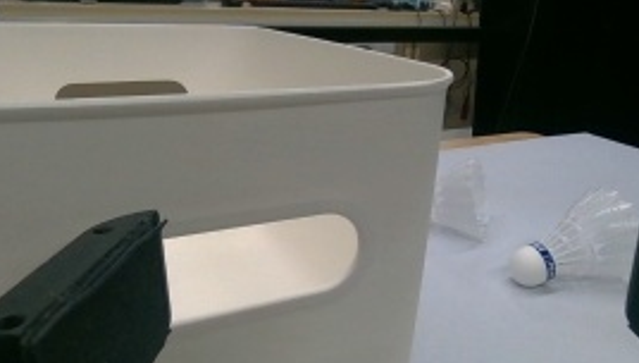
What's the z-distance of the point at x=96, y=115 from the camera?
117 mm.

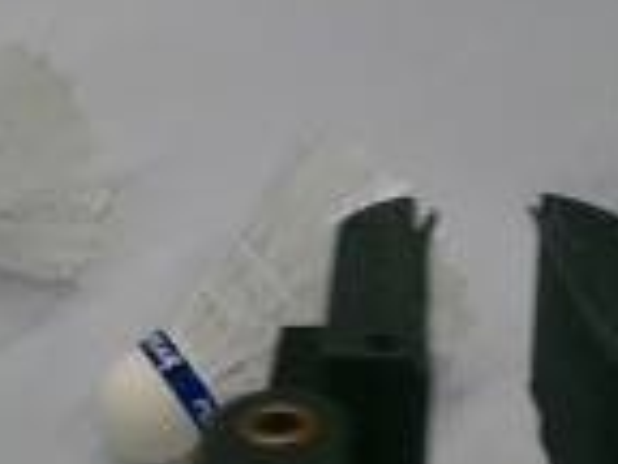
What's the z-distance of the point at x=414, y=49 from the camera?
362 mm.

